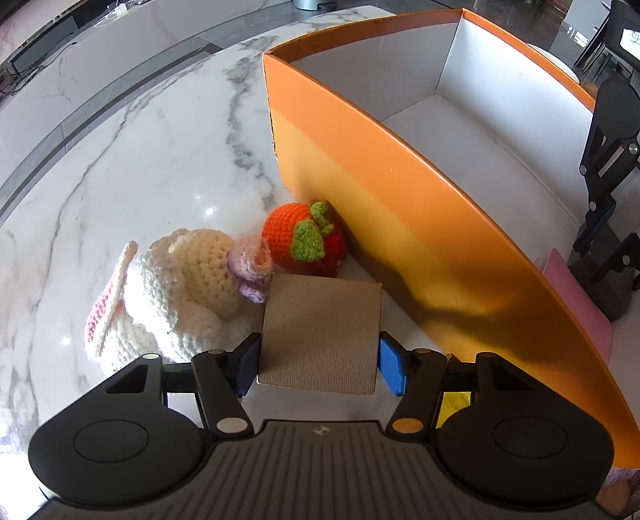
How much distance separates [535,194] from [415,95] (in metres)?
0.141

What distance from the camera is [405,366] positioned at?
9.9 cm

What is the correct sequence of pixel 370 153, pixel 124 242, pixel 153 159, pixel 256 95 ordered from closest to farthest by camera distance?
pixel 370 153 → pixel 124 242 → pixel 153 159 → pixel 256 95

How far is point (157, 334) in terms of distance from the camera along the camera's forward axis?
0.119m

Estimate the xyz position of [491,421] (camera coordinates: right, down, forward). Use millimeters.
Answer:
(40, 36, 55)

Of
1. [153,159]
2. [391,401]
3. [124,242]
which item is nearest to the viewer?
[391,401]

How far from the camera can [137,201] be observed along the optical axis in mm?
208

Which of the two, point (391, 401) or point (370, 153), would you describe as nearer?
point (370, 153)

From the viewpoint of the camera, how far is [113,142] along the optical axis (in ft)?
0.777

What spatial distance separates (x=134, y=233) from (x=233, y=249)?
0.122 metres

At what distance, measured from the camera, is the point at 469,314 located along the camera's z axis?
11.7 cm

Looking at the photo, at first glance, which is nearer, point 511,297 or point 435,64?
point 511,297

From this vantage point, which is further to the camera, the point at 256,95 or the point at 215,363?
the point at 256,95

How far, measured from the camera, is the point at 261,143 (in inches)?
8.90

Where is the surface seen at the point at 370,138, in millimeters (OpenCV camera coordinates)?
(18, -46, 99)

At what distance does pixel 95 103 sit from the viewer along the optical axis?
853 mm

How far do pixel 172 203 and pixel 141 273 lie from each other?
11.7 centimetres

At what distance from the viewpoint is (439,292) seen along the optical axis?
5.05 inches

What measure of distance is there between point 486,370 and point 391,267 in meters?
0.082

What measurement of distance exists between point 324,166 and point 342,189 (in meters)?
0.014

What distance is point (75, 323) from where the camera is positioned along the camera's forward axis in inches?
6.77

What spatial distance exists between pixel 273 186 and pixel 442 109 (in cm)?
18.0

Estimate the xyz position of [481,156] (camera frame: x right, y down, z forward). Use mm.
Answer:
(142, -99, 224)
